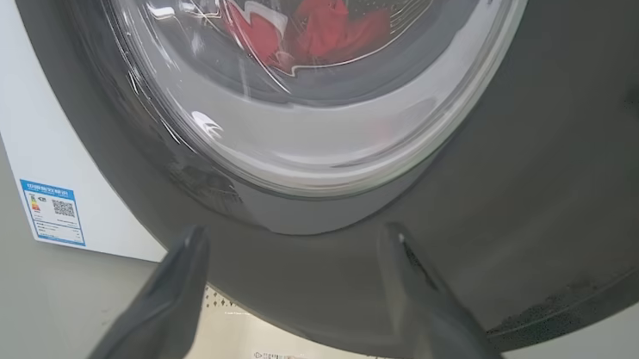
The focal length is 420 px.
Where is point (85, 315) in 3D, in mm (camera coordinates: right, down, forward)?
(-302, 177, 525)

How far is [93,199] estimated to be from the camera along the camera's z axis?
0.509 m

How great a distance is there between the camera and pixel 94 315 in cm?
52.8

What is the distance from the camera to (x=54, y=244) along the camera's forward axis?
59.0 cm

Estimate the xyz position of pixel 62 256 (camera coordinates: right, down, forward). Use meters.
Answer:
(-0.368, 0.113, 0.578)

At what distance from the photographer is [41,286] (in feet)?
1.768

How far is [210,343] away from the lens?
0.535 meters

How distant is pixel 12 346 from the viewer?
0.473 meters

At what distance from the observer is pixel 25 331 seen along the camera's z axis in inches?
19.32

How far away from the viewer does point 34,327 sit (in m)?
0.497

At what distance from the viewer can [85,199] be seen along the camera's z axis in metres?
0.509
